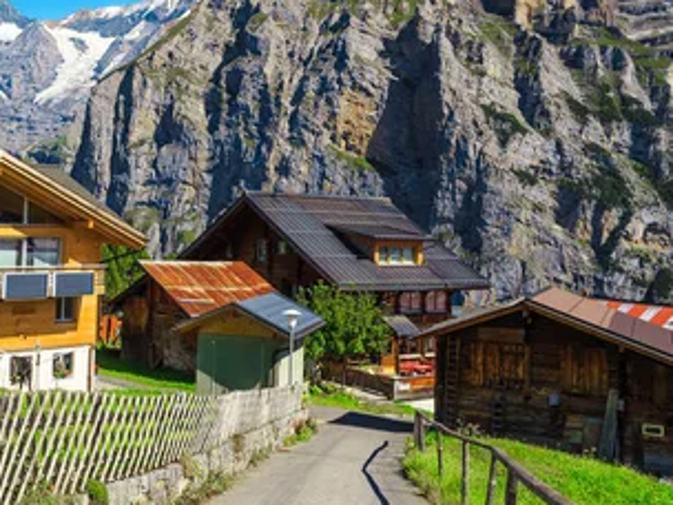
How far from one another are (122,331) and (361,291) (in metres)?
14.4

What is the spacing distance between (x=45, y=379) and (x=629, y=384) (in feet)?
74.5

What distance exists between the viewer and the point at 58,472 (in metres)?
9.78

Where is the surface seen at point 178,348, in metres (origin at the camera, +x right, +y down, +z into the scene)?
(-8.57, 5.22, 43.85)

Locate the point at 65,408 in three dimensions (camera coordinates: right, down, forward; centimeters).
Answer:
(-339, 196, 999)

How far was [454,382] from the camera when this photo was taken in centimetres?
3459

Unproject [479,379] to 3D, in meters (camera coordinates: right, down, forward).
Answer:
(5.49, 4.97, 34.01)

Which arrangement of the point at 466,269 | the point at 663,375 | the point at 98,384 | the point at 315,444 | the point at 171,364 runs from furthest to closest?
the point at 466,269
the point at 171,364
the point at 98,384
the point at 663,375
the point at 315,444

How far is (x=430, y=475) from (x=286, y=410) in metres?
7.70

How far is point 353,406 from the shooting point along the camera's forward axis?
130ft

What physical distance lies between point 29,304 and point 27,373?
2868mm

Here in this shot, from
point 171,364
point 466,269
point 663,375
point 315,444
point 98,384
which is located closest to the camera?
point 315,444

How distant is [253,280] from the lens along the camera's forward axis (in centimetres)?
4963

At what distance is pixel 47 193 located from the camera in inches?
1275

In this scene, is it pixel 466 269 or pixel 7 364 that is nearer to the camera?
pixel 7 364

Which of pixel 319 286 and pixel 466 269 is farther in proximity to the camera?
pixel 466 269

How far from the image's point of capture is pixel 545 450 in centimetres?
2875

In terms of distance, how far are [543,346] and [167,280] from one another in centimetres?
2000

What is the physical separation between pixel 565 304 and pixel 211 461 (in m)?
21.3

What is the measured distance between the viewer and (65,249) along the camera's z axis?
3393 centimetres

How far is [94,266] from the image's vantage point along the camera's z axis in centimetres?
3460

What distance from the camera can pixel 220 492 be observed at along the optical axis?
15.2 metres
